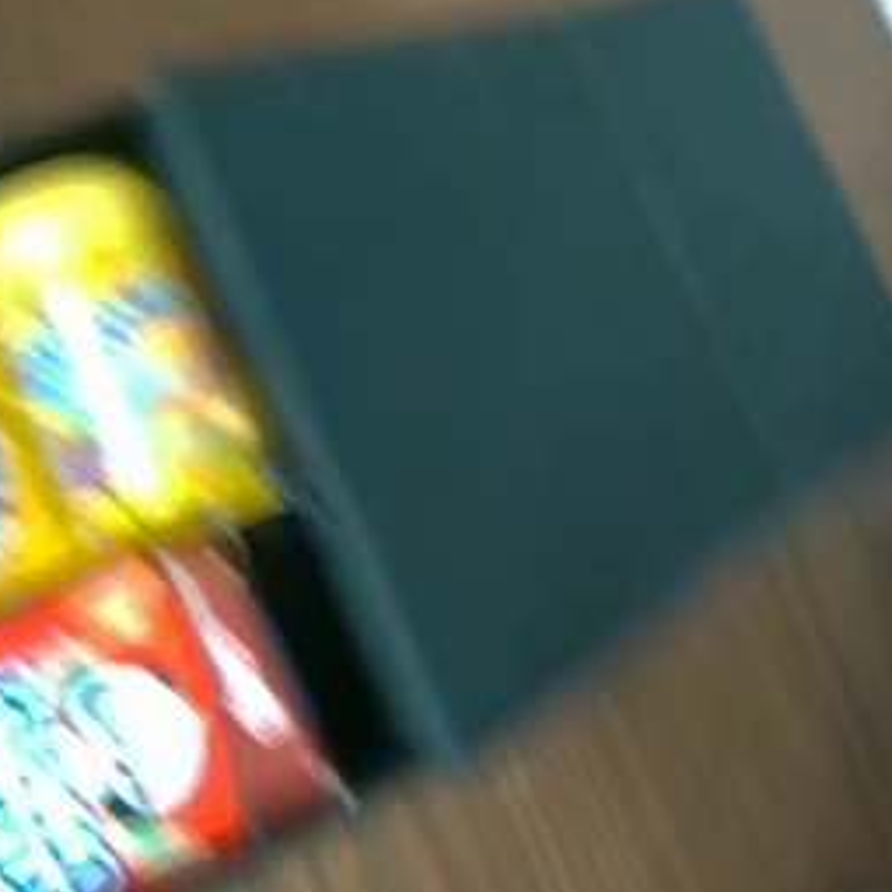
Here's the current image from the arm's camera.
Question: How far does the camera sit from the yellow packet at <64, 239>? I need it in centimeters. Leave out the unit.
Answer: 30.0

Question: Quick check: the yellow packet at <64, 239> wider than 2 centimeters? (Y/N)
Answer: Y

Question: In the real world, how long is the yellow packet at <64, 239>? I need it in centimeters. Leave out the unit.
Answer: 10.8

